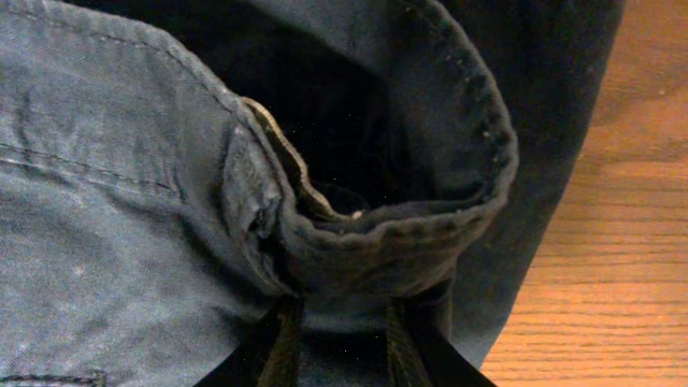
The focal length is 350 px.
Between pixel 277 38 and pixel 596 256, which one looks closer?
pixel 277 38

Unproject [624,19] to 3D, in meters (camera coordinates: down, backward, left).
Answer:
(-0.052, -0.104, -0.085)

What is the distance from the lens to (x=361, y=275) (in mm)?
93

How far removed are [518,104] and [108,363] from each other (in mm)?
161

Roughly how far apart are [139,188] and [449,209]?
0.095 metres

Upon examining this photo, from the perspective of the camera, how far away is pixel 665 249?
0.119 m

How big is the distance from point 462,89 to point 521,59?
0.025 metres

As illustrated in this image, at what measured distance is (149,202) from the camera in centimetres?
11.1

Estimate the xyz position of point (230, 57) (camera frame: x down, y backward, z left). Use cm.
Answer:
(-3.8, -9.9, 3.1)

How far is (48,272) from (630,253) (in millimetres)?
197

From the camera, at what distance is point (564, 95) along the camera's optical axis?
0.105 metres

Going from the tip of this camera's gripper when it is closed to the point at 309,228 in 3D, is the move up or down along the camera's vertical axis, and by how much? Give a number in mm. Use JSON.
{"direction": "up", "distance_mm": 26}

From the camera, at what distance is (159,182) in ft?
0.360

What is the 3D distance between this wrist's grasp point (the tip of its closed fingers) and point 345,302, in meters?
0.011

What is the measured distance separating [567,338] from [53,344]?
0.589 feet

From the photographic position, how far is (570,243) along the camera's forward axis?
11.7 centimetres

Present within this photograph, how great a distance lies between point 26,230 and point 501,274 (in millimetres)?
156

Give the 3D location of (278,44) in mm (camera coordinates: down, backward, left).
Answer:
(-42, -98, 18)

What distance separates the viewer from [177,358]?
0.120 meters

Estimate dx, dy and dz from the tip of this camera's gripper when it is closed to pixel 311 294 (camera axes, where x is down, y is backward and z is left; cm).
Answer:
(-0.5, -0.8, 0.9)

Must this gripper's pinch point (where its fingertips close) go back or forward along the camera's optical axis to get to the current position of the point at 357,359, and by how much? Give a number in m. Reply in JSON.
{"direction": "forward", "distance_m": 0.021}

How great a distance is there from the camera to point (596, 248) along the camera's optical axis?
0.118 meters

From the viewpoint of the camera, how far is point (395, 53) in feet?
0.329

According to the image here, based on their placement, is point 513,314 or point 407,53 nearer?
point 407,53
